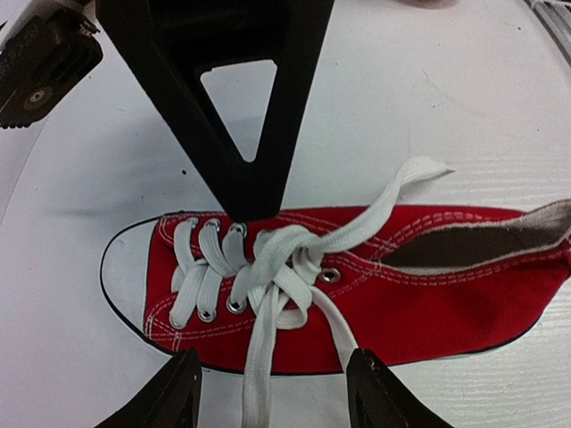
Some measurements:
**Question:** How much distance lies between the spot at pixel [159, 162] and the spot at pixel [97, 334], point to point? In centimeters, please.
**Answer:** My estimate is 15 centimeters.

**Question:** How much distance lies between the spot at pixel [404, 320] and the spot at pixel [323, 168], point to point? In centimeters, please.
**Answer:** My estimate is 11 centimeters.

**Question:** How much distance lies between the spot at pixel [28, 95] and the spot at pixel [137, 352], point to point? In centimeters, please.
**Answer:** My estimate is 17 centimeters.

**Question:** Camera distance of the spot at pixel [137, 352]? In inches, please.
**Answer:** It's about 7 inches away.

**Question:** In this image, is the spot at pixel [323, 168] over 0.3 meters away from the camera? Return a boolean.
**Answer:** false

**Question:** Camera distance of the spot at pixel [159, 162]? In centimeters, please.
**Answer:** It's 25 centimeters away.

